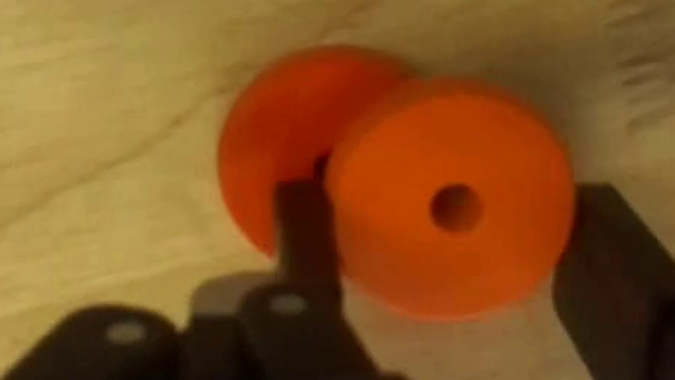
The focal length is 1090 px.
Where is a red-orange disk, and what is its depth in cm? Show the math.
Position in the image: (324, 82)
Edges: (228, 208), (355, 47)
Size in the image = sqrt((355 - 228)^2 + (208 - 47)^2) = 205 px
True size: about 3.2 cm
Distance = focal length * true size / size in the image = 1090 * 3.2 / 205 = 17.0 cm
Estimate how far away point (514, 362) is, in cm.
18.6
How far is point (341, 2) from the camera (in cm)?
17.0
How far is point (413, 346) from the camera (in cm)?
18.6
